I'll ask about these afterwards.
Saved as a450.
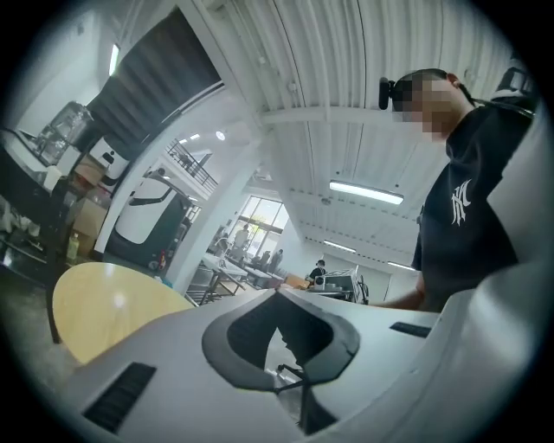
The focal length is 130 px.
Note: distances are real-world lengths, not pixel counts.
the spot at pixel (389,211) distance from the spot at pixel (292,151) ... 7.4 feet.
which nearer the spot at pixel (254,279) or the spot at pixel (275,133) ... The spot at pixel (275,133).
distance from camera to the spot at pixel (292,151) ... 6.9 feet.
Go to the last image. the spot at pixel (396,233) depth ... 8.8 feet.
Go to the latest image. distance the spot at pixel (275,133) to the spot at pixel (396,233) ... 11.8 feet.
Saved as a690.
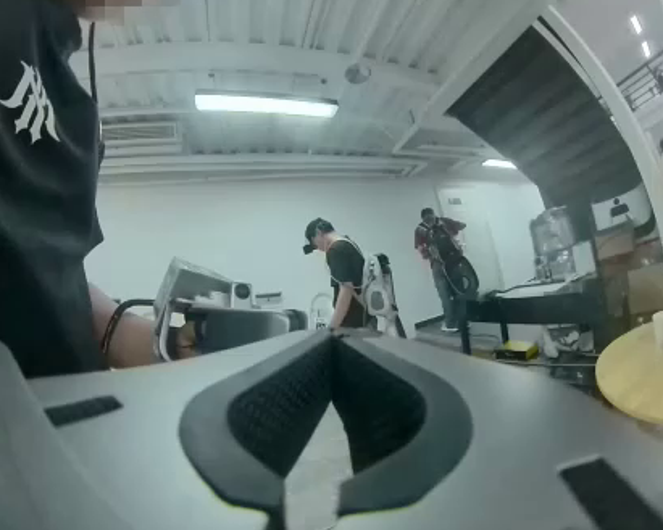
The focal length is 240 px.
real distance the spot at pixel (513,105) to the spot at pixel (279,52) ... 7.6 feet.
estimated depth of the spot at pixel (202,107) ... 4.9 feet.
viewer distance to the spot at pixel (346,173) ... 10.3 feet.
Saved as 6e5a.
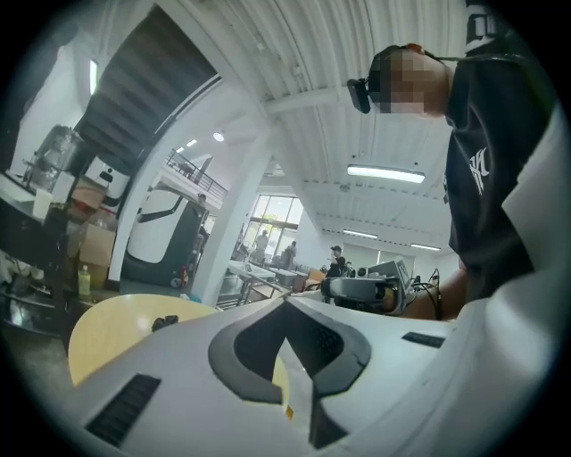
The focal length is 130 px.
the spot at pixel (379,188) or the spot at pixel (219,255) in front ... The spot at pixel (219,255).
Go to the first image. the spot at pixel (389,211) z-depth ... 7.3 feet.
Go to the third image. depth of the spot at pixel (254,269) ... 6.2 feet.
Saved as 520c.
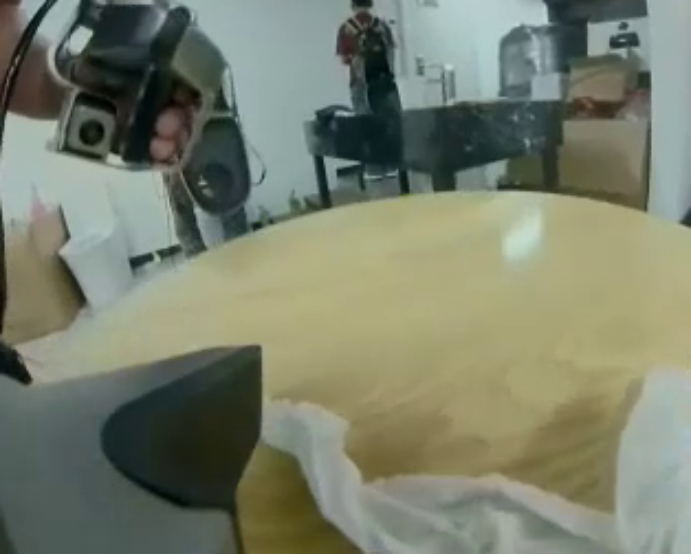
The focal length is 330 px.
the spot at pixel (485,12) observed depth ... 9.8 feet.
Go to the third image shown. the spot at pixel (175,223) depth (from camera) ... 3.9 feet.
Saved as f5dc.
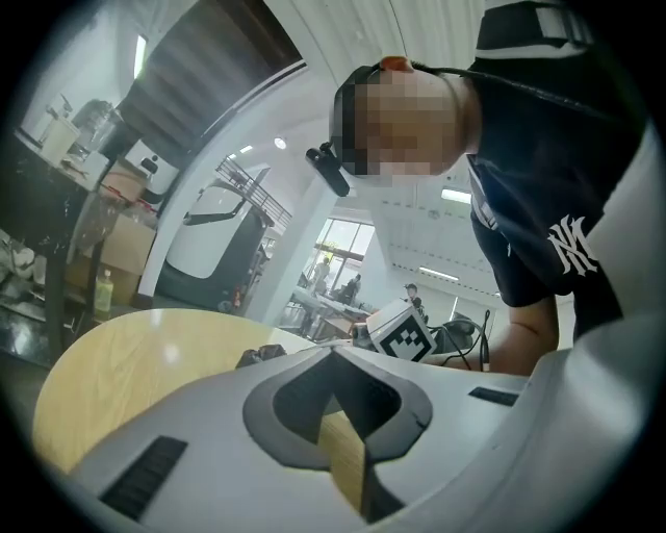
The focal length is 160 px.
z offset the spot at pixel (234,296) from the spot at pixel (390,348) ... 3.8 feet.
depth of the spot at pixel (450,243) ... 9.9 feet.
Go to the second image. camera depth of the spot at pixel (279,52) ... 4.5 feet.
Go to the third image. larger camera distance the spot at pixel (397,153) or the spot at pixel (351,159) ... The spot at pixel (351,159).
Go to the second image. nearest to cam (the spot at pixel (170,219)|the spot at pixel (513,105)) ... The spot at pixel (513,105).
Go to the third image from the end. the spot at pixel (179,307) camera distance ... 1.4 feet.
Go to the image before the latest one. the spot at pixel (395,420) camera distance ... 0.5 feet.
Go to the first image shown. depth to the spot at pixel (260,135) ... 5.6 feet.
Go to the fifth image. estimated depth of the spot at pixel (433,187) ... 6.5 feet.
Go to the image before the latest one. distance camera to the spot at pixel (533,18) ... 10.5 feet.
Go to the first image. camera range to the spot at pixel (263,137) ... 5.7 feet.
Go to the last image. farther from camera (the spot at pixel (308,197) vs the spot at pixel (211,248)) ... The spot at pixel (308,197).
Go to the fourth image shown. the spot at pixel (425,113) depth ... 2.0 feet.
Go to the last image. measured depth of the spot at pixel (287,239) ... 4.3 feet.
